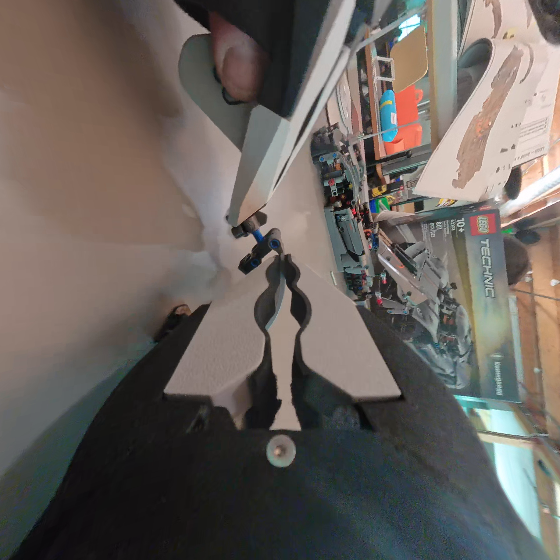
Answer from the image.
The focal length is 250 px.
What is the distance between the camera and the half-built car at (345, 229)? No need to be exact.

35 cm.

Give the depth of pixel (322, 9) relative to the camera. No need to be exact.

7 cm.

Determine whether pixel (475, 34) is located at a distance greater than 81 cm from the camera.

No.

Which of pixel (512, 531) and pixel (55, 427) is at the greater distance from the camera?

Pixel (55, 427).

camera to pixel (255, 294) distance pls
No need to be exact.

10 cm.

